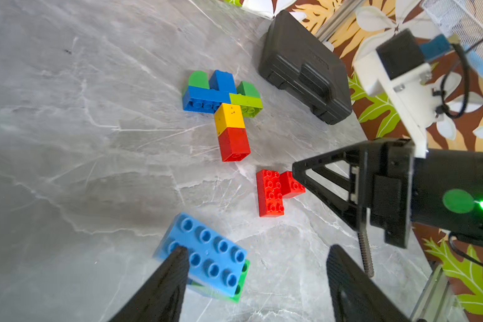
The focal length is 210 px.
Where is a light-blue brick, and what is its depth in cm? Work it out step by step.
Pixel: (206, 255)
Opposite edges: (166, 232), (240, 277)
Size in the image = √((240 - 166)² + (277 - 232)²) = 87 px
Real size ≈ 6.4 cm
Distance from the camera = focal length · real size / size in the image = 210 · 6.4 / 87 = 15.4 cm
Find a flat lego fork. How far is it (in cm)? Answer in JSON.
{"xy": [224, 111], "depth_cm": 30.9}
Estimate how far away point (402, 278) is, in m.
0.439
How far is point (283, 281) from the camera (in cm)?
28.6
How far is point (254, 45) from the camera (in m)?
0.483
